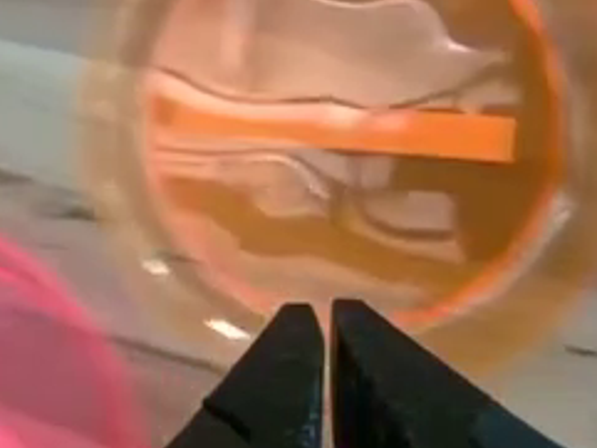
1. Give me the range from the camera to the spot at pixel column 551, row 342. Use centimetres. Answer in JSON.
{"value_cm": 22.8}
2. The spot at pixel column 588, row 256 is it farther from camera than the spot at pixel column 288, row 332? Answer in JSON.
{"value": true}
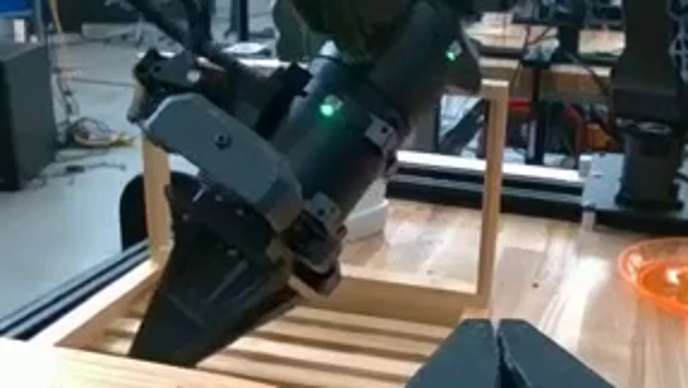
3. Give me the range from the camera to the spot at pixel column 56, row 262. Use centimetres. Answer in JSON.
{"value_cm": 291.6}
4. The spot at pixel column 145, row 73 is it farther from camera than the spot at pixel column 511, row 188? Answer in JSON.
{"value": false}
